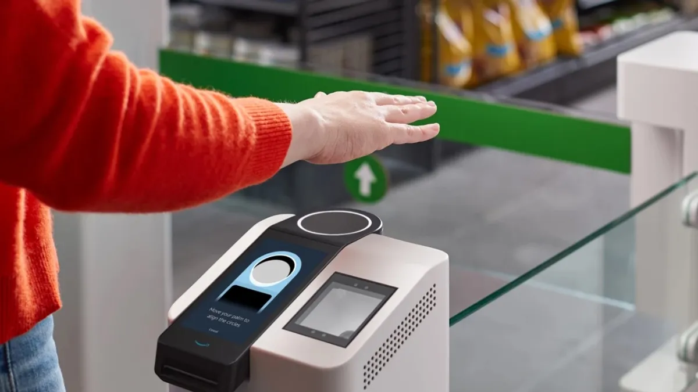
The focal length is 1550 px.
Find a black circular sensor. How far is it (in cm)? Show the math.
Pixel: (334, 222)
Opposite edges: (298, 223), (371, 222)
Size in the image = sqrt((371 - 298)^2 + (223 - 222)^2) = 73 px
Actual size: about 8.8 cm
Distance from the camera = focal length * actual size / size in the image = 1550 * 8.8 / 73 = 186.8 cm
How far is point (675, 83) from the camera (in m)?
2.614
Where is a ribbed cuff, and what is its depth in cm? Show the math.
Pixel: (266, 137)
Opposite edges: (264, 100), (269, 177)
Size in the image = sqrt((269 - 264)^2 + (177 - 100)^2) = 77 px
Actual size: about 8.8 cm
Distance from the camera = focal length * actual size / size in the image = 1550 * 8.8 / 77 = 177.1 cm
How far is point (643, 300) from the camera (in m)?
2.530
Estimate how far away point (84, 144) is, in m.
1.613
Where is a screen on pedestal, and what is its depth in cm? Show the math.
Pixel: (339, 309)
Opposite edges: (294, 331), (390, 287)
Size in the image = sqrt((390 - 294)^2 + (331 - 287)^2) = 106 px
Actual size: about 11.9 cm
Distance from the camera = focal length * actual size / size in the image = 1550 * 11.9 / 106 = 174.0 cm
